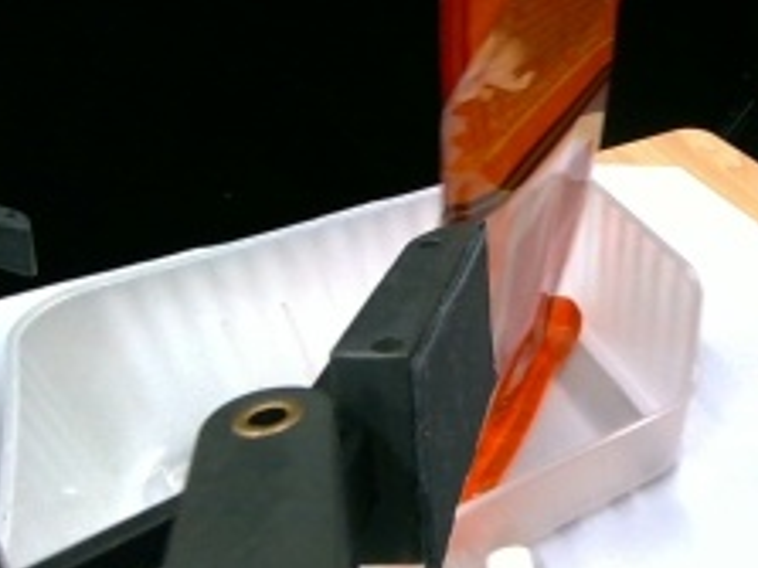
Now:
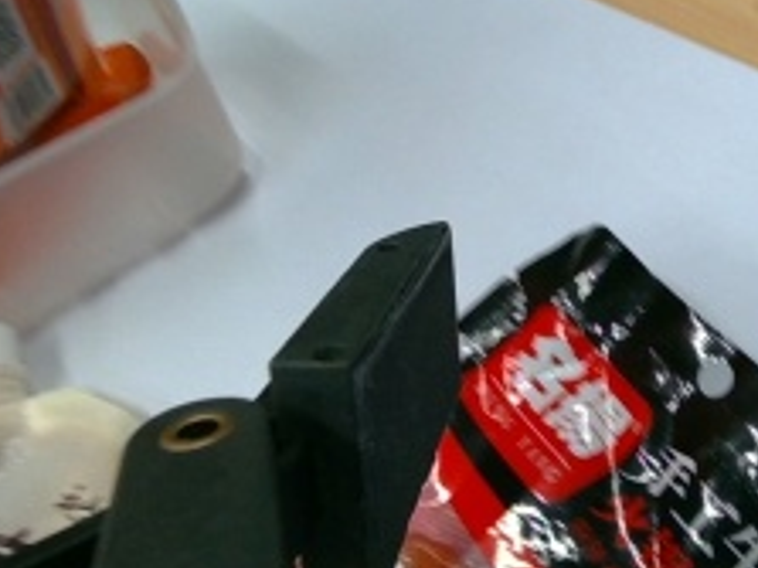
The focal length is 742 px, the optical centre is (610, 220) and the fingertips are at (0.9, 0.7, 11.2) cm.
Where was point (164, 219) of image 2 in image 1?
[618, 483]
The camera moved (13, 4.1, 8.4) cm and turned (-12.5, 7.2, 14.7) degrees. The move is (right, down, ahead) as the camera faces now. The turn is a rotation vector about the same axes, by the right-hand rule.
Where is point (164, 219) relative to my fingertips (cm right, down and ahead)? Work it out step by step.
In image 1: (618, 483)
Lens distortion: small
Corrected for the turn = (618, 483) rotated by (12.5, -7.2, -14.7) degrees = (570, 315)
Shift in x = 570 - 164 = 406 px
Pixels from centre = 570 - 610 = -40 px
Depth = (focal length * move right - pixels from centre * move ahead) / shift = (742 * 13 - (-40) * 8.4) / 406 = (9646 - (-336)) / 406 = 9982 / 406 = 24.6 cm
Right of the camera = (x - centre x) * depth / focal length = (164 - 610) * 24.6 / 742 = -14.8 cm
Down from the camera = (y - centre y) * depth / focal length = (219 - 220) * 24.6 / 742 = 0.0 cm
Offset = (right, down, depth) - fingertips = (-14.8, 0.0, 24.6) - (0.9, 0.7, 11.2) = (-15.7, -0.7, 13.4) cm
Would the fingertips close on that exact spot? no
